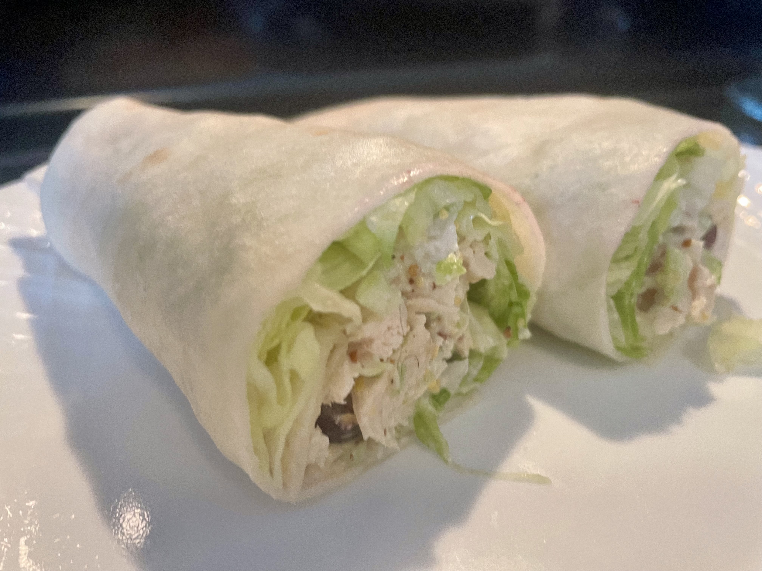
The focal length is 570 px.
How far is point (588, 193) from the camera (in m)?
0.12
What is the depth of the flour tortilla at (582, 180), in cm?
15.0
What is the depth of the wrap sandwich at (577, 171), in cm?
15.0
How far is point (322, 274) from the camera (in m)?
0.12
